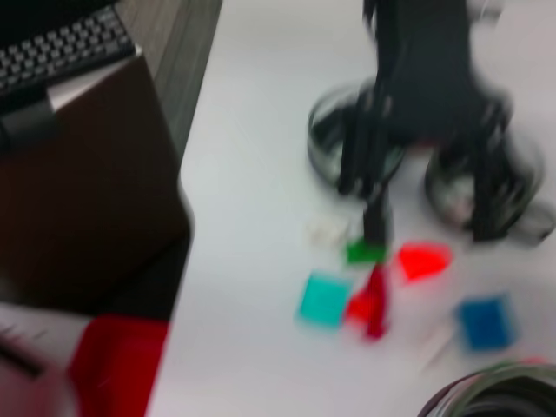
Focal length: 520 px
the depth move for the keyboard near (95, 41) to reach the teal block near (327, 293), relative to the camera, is closer
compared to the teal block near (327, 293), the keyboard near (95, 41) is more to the left in this shot.
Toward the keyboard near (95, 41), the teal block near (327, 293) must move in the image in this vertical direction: up.
